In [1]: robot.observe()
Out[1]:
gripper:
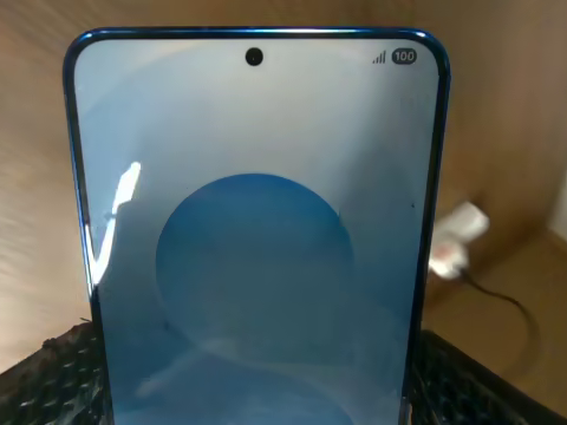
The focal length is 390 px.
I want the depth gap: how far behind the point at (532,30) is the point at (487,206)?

I'd say 25.6 centimeters.

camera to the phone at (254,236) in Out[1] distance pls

It's roughly 8.3 centimeters from the lens.

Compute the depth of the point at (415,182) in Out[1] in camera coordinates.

Around 8.0 centimeters.

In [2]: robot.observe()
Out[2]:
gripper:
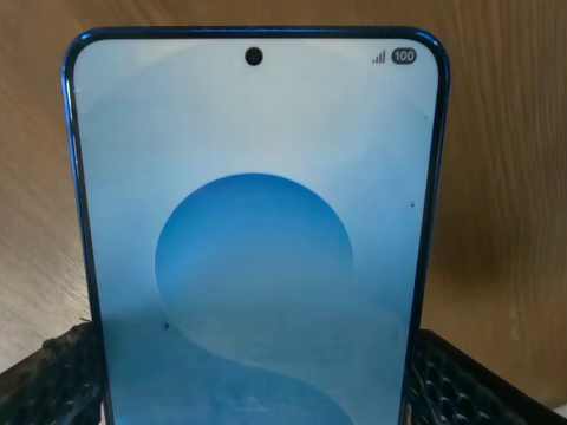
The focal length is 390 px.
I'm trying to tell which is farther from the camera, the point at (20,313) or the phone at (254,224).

My answer is the point at (20,313).

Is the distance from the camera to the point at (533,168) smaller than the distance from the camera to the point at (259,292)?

no

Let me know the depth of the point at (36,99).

It's 19.3 centimeters away.

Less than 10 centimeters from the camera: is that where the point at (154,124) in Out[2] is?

yes

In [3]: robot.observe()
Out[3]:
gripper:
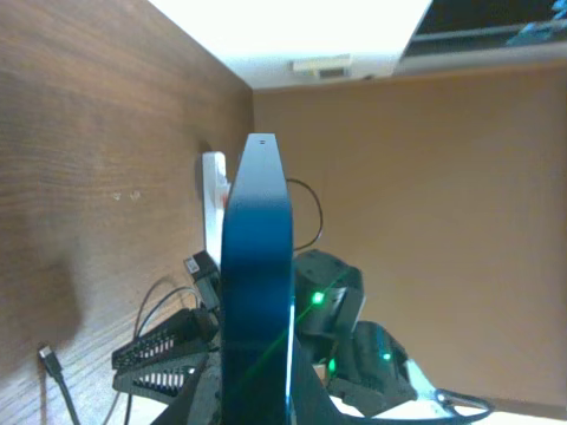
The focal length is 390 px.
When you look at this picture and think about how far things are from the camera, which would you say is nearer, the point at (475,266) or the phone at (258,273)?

The phone at (258,273), it seems.

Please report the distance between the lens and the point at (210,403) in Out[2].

Depth: 9.3 centimeters.

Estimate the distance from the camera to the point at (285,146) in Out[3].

106.2 centimeters or so.

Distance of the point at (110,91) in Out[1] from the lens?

Its depth is about 7.4 centimeters.

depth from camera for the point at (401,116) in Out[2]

Somewhere near 7.6 centimeters.

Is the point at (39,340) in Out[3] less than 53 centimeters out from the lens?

yes

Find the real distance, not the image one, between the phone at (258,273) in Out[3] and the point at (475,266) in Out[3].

About 104.7 centimeters.

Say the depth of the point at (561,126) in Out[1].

I'd estimate 52.6 centimeters.

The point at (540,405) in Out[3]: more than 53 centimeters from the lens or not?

yes

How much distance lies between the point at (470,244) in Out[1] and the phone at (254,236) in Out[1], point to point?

That's roughly 71.7 centimeters.

